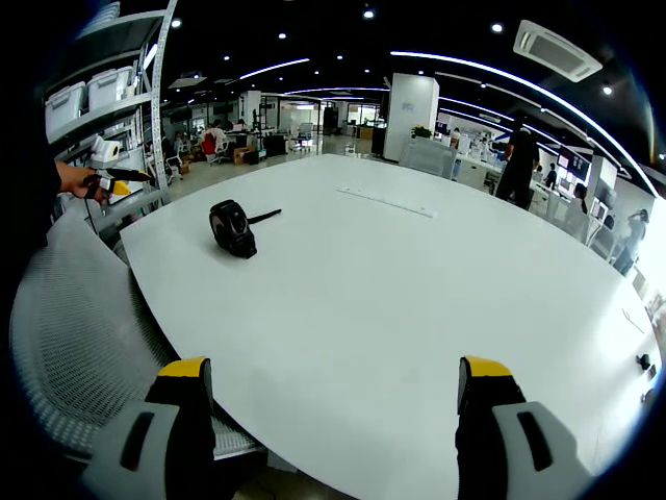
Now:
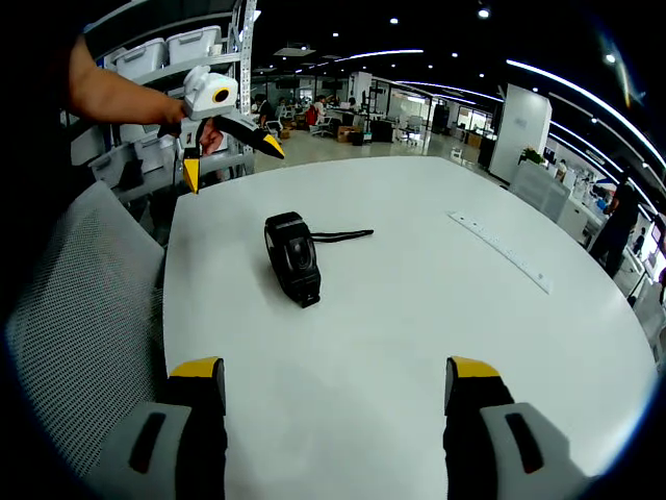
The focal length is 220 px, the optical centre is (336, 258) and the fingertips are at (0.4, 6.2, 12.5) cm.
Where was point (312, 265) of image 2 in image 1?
[247, 229]
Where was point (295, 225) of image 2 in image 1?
[232, 204]
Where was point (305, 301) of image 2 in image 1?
[248, 253]
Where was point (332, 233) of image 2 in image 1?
[251, 218]
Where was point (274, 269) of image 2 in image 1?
[219, 244]
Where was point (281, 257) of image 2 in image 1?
[227, 227]
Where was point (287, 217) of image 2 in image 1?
[226, 202]
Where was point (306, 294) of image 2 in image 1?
[248, 247]
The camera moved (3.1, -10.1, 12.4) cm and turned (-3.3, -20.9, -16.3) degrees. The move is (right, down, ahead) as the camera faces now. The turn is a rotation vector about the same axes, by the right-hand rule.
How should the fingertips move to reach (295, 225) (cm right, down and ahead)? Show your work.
Same point in image 1: (232, 204)
Lens distortion: too large to triangulate
Depth ≈ 23.3 cm
Right of the camera ≈ -4.5 cm
Down from the camera ≈ -3.6 cm
From the fingertips = (right, down, depth) - fingertips = (-4.5, -3.6, 23.3) - (0.4, 6.2, 12.5) = (-4.9, -9.8, 10.8) cm
Between the fingers? no
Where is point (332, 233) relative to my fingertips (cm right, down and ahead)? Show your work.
Same point in image 1: (251, 218)
Lens distortion: too large to triangulate
Depth ≈ 35.6 cm
Right of the camera = (x - centre x) × depth / focal length = (332 - 336) × 35.6 / 220 = -0.6 cm
Down from the camera = (y - centre y) × depth / focal length = (233 - 258) × 35.6 / 220 = -4.0 cm
From the fingertips = (right, down, depth) - fingertips = (-0.6, -4.0, 35.6) - (0.4, 6.2, 12.5) = (-1.0, -10.2, 23.1) cm
Between the fingers? no
